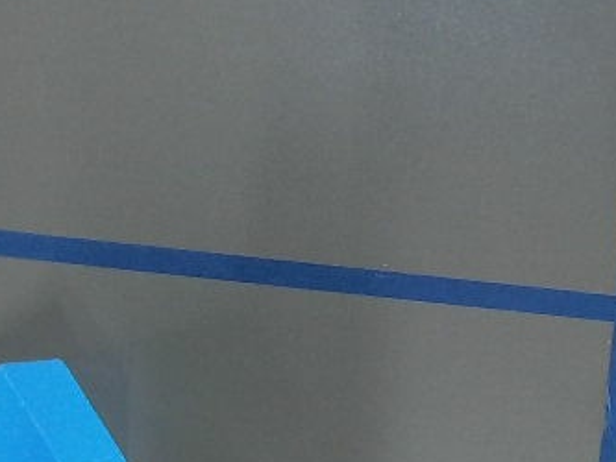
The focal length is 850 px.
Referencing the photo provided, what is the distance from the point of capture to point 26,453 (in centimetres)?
28.5

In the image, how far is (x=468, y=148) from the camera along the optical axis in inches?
12.75

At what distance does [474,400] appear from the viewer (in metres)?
0.315

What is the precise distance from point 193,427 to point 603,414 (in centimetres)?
15.6

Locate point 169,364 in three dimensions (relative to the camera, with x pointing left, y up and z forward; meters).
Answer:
(0.053, -0.051, 0.333)

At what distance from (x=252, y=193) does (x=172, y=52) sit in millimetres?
62

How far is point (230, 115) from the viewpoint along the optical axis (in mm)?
338

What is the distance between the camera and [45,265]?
13.51 inches

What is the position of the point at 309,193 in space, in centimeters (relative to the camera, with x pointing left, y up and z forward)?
(-0.1, 1.4, 33.1)

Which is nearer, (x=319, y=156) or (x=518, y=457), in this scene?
(x=518, y=457)

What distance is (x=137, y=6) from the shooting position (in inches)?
13.67

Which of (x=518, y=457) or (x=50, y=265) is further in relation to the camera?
(x=50, y=265)

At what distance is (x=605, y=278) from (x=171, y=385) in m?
0.171

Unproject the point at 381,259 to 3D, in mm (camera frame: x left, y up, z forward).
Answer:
(-28, -11, 325)

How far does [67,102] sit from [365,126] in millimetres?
115

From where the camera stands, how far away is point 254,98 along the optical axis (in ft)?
1.107

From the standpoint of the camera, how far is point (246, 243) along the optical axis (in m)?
0.333

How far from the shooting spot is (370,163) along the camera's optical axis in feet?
1.079

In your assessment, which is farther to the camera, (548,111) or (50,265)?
(50,265)

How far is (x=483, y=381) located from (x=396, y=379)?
3.3 cm

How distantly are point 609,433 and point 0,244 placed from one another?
0.243 m
